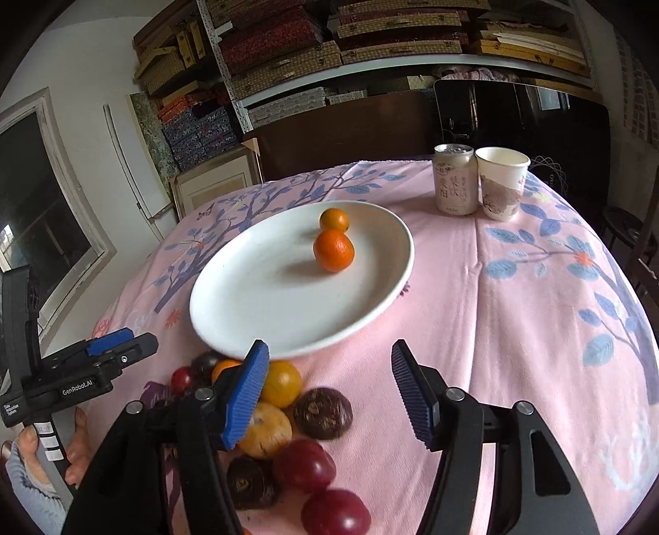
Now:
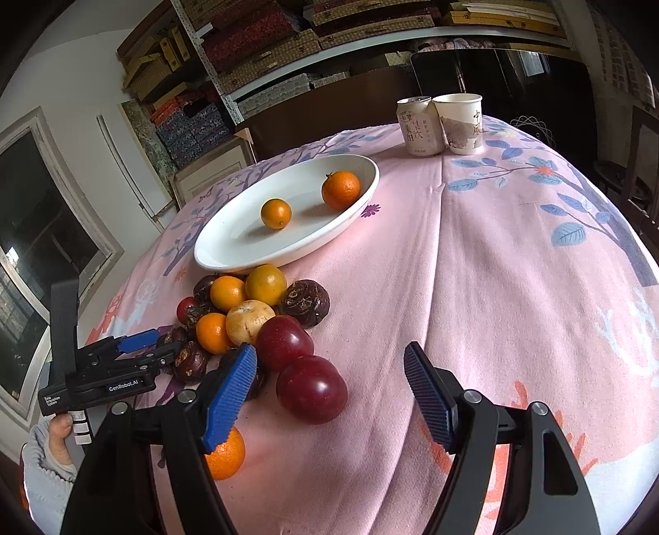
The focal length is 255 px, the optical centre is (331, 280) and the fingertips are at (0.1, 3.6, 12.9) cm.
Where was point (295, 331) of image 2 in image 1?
[318, 460]
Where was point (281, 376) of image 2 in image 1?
[306, 508]
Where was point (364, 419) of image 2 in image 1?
out of view
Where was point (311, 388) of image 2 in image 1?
[337, 524]
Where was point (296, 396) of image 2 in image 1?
[321, 529]
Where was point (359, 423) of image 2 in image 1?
out of view
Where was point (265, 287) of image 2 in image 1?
[278, 390]
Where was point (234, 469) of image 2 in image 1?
out of view
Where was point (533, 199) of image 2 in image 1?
[572, 301]
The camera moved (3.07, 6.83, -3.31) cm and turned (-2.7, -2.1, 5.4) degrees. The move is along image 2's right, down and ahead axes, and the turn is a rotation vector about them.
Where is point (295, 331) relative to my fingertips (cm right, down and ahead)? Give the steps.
Same point in image 1: (318, 460)
Lens distortion: too large to triangulate
Depth ≈ 15.6 cm
Right of the camera = (x - centre x) * depth / focal length = (295 - 331) * 15.6 / 255 = -2.2 cm
Down from the camera = (y - centre y) * depth / focal length = (331 - 280) * 15.6 / 255 = 3.1 cm
From the fingertips = (right, down, depth) - fingertips = (-2.2, 3.1, 15.6) - (0.1, 3.6, 12.9) = (-2.3, -0.5, 2.7) cm
Between the fingers? no
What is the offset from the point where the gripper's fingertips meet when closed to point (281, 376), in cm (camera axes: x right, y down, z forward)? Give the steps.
Same point in image 1: (306, 508)
Lens distortion: too large to triangulate
Depth ≈ 13.5 cm
Right of the camera ≈ -2.8 cm
Down from the camera ≈ 5.4 cm
From the fingertips = (right, down, depth) - fingertips = (-2.8, 5.4, 13.5) - (0.1, 3.6, 12.9) = (-2.9, 1.8, 0.6) cm
Between the fingers? no
